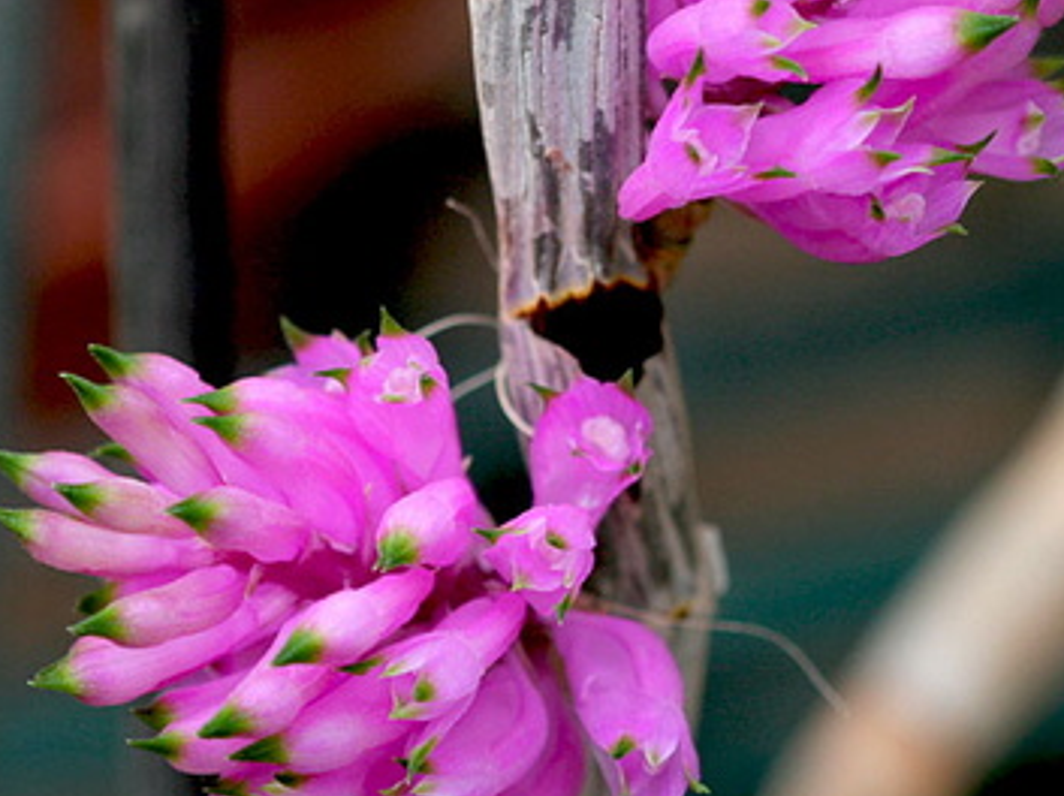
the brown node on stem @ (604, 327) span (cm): 1.0
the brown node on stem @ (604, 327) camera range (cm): 21.1
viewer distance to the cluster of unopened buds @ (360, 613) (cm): 19.5
